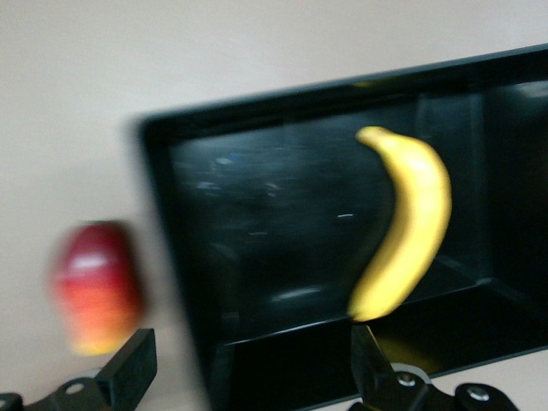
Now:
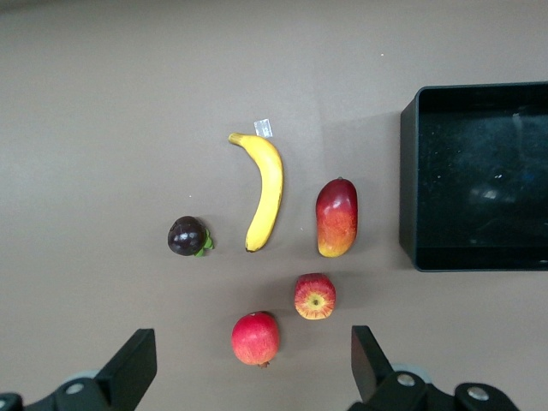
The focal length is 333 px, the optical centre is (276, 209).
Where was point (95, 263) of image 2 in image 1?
out of view
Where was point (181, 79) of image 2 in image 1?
out of view
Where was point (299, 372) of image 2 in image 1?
out of view
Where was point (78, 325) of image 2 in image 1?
out of view
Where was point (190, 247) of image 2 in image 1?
out of view
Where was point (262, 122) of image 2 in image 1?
out of view
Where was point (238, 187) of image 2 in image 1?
out of view
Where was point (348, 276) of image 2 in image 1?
hidden
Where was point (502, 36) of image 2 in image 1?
out of view
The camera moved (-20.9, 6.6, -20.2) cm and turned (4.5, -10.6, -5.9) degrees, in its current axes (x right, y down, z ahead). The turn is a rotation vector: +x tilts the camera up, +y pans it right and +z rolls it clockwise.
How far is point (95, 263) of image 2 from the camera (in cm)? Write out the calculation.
Match in image 1: out of view, so can't triangulate
Estimated depth ≈ 57.5 cm
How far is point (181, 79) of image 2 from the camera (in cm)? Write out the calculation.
Match in image 1: out of view, so can't triangulate
Estimated depth ≈ 53.0 cm
